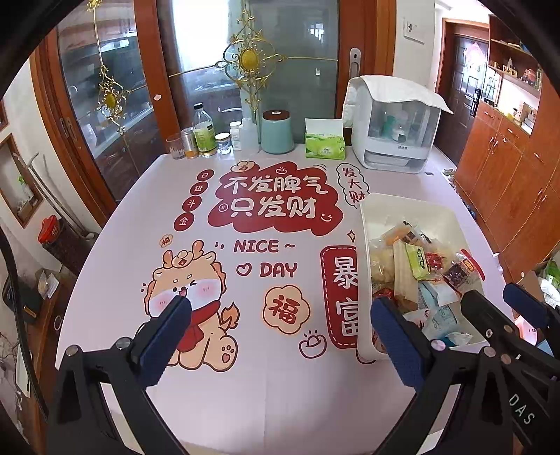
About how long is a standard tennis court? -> About 23.8 metres
Can you tell if the white covered appliance at pixel [396, 125] is closer to the camera than the cream plastic bin at pixel [413, 206]? -> No
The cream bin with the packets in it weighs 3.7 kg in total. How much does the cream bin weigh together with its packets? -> The cream bin and its packets weigh 3.7 kg in total.
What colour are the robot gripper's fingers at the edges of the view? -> Black
Between the point at [421, 295] and the point at [327, 181], which is at greater depth? -> The point at [327, 181]
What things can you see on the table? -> A bin of packets, a covered white appliance, a tissue box, a canister, bottles and glasses
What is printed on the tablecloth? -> It has dark red Chinese writing, the word NICE and a cartoon animal wearing a scarf.
